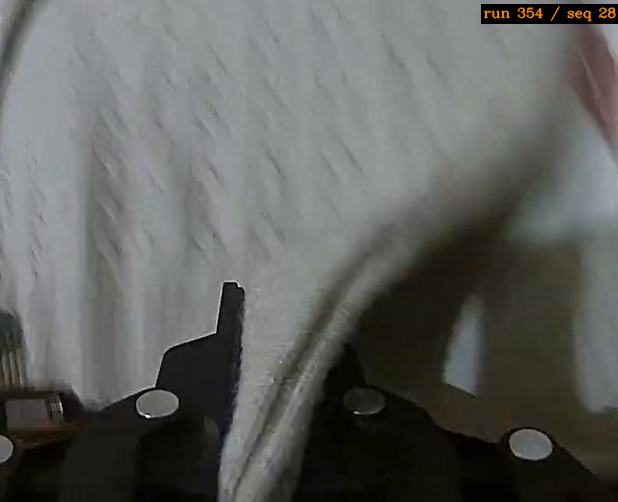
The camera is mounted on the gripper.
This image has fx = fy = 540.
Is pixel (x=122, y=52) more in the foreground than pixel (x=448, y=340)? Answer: no
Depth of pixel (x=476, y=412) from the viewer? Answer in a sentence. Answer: Pixel (x=476, y=412) is at a depth of 120 mm.
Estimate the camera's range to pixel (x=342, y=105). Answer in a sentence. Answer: Pixel (x=342, y=105) lies at roughly 142 mm from the camera.
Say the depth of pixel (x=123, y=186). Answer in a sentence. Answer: The distance between the camera and pixel (x=123, y=186) comes out to 229 mm.
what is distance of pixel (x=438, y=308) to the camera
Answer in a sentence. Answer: From the viewpoint of this photo, pixel (x=438, y=308) is 126 mm away.
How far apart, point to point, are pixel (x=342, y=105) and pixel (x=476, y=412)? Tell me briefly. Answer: Straight-line distance, pixel (x=342, y=105) to pixel (x=476, y=412): 87 mm.
